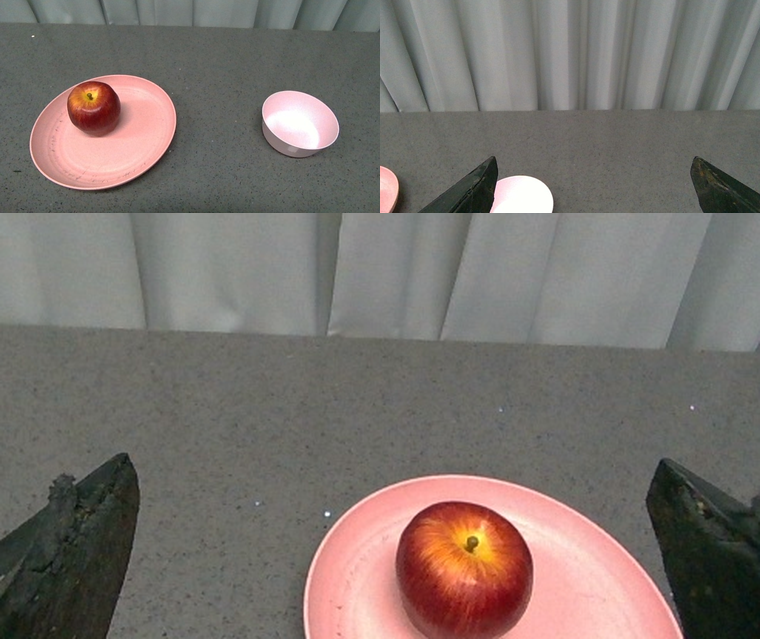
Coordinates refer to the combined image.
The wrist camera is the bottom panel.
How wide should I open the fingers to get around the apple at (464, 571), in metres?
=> 0.079 m, roughly.
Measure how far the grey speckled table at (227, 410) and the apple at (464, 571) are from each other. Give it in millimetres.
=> Approximately 292 mm.
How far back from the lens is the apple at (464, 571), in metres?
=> Depth: 0.339 m.
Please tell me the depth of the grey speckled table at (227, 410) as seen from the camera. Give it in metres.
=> I'd say 0.565 m.
